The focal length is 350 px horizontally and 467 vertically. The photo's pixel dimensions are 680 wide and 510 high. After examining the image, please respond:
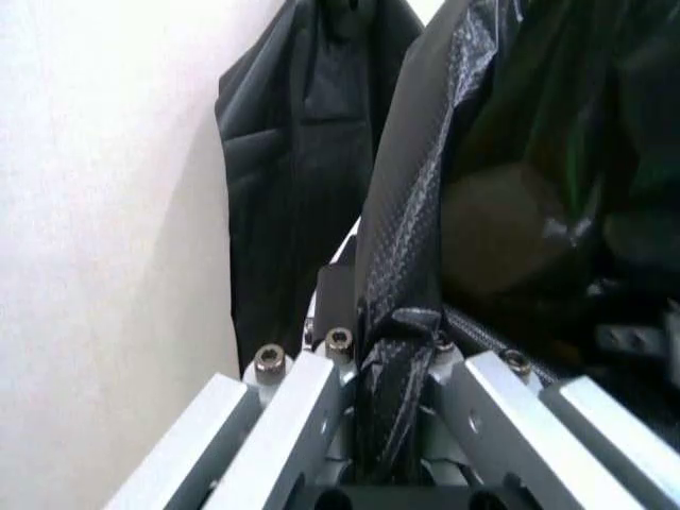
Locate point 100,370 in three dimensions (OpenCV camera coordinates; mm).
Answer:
(-239, 85, 344)

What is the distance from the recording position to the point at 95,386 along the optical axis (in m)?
0.346

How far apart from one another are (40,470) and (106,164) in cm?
24.2

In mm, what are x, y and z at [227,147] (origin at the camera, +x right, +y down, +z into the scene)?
(-87, -65, 271)

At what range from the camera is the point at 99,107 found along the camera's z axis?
0.291m

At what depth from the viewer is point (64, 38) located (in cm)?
27.2

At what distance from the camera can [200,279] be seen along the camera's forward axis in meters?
0.364

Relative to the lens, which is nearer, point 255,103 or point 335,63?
point 255,103

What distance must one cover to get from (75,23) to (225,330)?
246 mm

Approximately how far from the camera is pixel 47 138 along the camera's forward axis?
282 millimetres

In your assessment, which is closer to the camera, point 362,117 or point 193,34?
point 193,34

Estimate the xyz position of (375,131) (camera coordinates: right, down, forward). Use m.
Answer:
(0.042, -0.104, 0.382)

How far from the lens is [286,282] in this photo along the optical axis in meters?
0.367

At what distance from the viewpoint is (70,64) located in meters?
0.277

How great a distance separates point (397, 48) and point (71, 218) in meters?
0.330

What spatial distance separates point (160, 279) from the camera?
0.349m

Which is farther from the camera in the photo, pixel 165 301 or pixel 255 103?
pixel 165 301

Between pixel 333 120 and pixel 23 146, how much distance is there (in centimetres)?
26.5

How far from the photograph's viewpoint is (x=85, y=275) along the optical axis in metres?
0.321

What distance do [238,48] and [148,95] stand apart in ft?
0.284

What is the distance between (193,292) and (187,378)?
0.251ft
